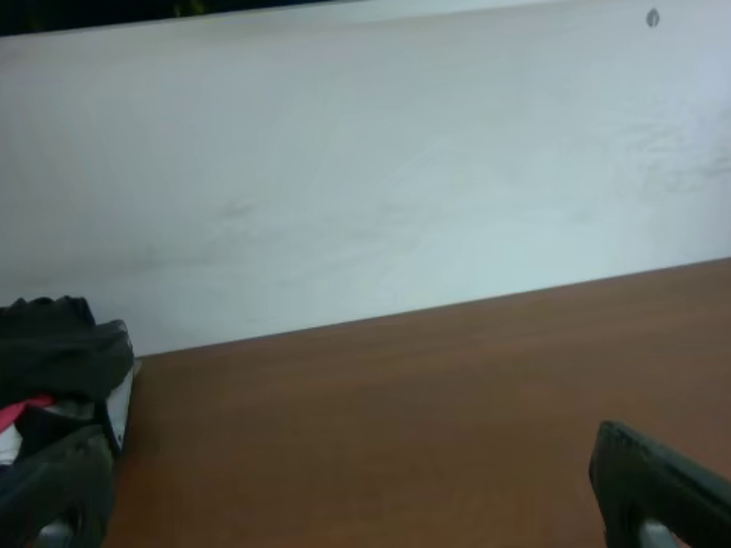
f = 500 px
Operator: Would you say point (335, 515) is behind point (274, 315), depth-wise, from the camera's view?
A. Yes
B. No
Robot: B. No
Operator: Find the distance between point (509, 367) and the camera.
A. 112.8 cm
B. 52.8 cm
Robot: B. 52.8 cm
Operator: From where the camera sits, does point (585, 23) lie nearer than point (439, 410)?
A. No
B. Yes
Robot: A. No
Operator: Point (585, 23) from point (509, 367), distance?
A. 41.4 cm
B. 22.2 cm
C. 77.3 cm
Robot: A. 41.4 cm
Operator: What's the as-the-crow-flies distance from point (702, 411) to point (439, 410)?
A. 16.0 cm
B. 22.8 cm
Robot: B. 22.8 cm
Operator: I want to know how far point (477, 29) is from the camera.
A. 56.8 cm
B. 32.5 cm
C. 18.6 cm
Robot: A. 56.8 cm
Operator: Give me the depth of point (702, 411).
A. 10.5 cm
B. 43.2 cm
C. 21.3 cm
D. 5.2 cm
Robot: B. 43.2 cm
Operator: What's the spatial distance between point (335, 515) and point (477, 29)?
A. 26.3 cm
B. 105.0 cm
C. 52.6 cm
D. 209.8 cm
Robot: C. 52.6 cm
